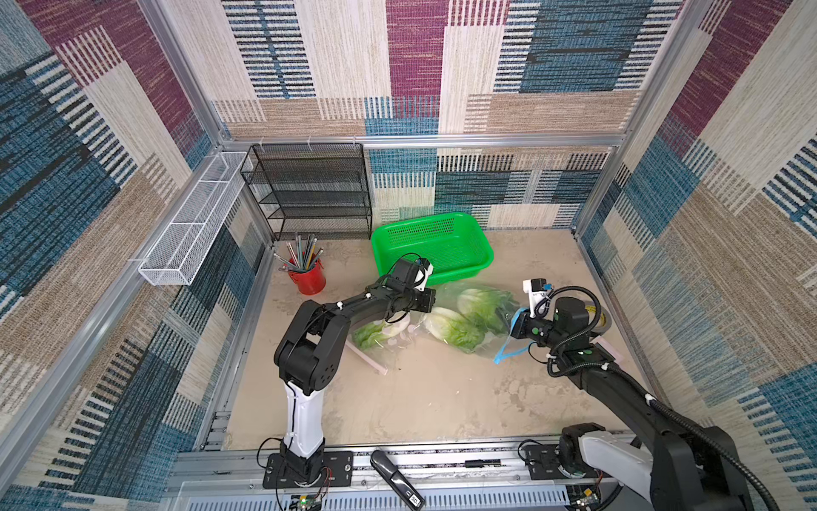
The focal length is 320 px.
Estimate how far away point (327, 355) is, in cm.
51.5
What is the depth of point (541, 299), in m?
0.753
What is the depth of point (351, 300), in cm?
63.7
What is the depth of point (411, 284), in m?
0.809
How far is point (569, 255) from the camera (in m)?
1.159
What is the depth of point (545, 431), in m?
0.802
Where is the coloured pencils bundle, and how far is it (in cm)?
(308, 258), 102.4 cm
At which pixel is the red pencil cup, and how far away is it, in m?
(311, 282), 1.060 m
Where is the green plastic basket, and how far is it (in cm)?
(452, 245), 119.0 cm
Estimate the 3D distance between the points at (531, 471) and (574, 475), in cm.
9.2
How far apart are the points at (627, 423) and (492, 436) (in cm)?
35.9
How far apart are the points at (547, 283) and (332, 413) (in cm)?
63.0
